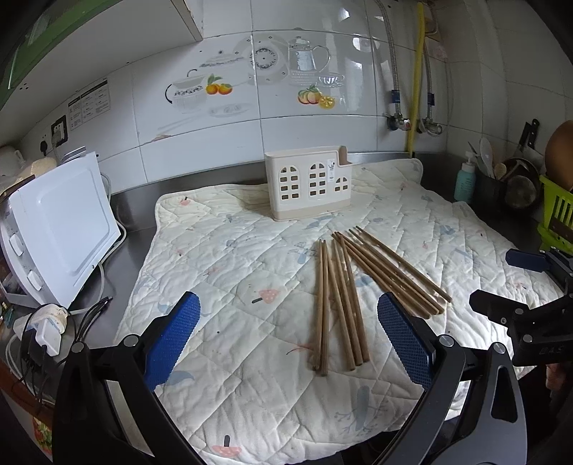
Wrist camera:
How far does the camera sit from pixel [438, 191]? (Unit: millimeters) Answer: 597 millimeters
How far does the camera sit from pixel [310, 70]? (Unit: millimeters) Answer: 450 millimeters
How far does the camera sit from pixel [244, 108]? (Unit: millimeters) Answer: 473 millimeters
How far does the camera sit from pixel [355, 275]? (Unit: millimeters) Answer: 309 millimeters
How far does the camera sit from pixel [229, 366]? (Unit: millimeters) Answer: 195 millimeters
